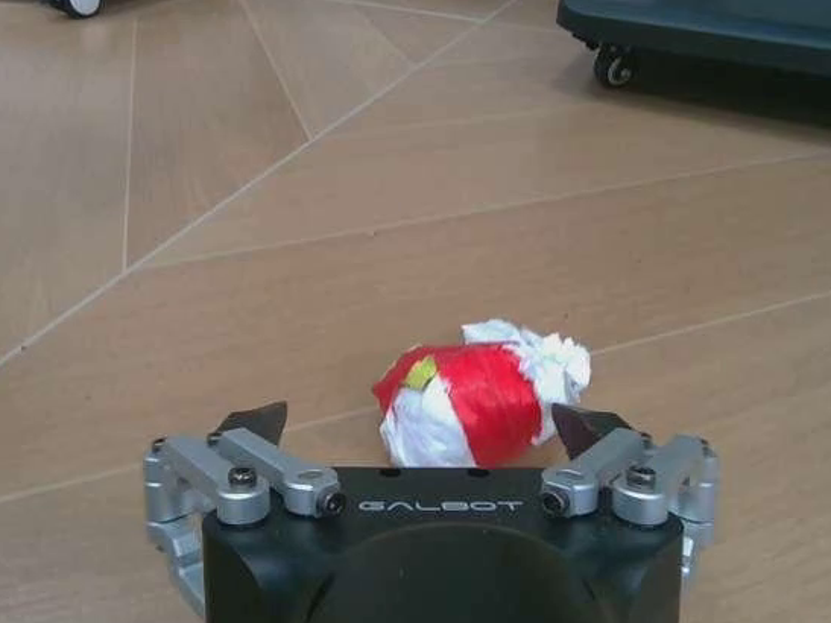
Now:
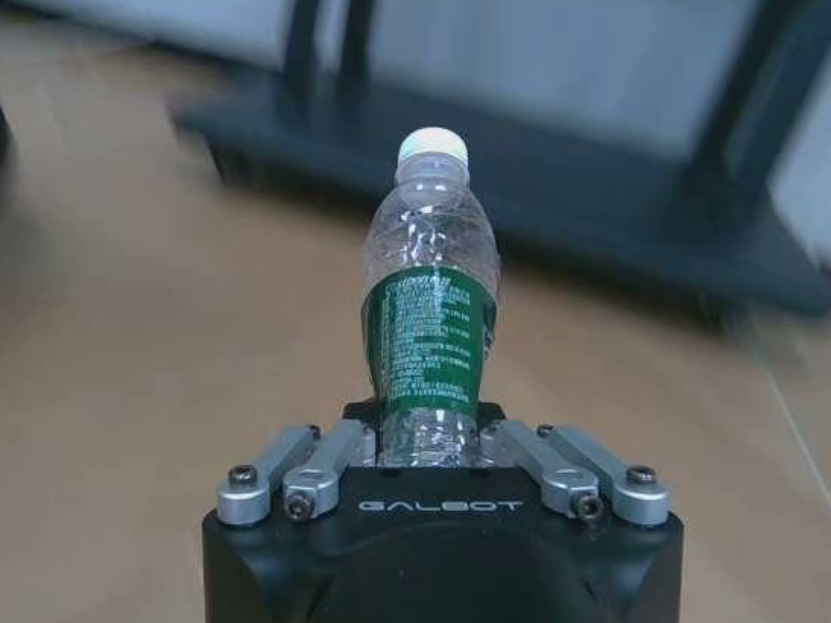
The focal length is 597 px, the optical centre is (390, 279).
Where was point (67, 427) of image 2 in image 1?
[646, 364]
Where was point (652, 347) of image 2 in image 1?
out of view
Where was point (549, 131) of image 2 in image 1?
out of view
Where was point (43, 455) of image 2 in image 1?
[644, 401]
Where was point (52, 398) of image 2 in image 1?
[601, 327]
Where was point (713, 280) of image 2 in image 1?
out of view
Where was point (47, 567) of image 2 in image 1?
[774, 567]
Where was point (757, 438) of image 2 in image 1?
out of view
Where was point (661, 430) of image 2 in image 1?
out of view
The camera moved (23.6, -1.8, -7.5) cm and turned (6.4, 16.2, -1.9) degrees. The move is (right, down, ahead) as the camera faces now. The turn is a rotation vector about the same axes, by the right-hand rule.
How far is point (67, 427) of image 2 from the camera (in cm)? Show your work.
Match in image 1: (646, 364)
Lens distortion: small
Corrected for the turn = (646, 364) rotated by (-6.4, -16.2, 1.9) degrees = (463, 430)
Disparity in x = 463 − 67 = 396 px
Pixels from centre = 463 − 390 = 73 px
Depth = (focal length × move right − pixels from centre × move ahead) / disparity = (597 × 23.6 − 73 × (-7.5)) / 396 = (14089.2 − (-547.5)) / 396 = 14636.7 / 396 = 37.0 cm
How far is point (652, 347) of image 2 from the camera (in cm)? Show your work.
Match in image 1: out of view, so can't triangulate
Estimated depth ≈ 56.9 cm
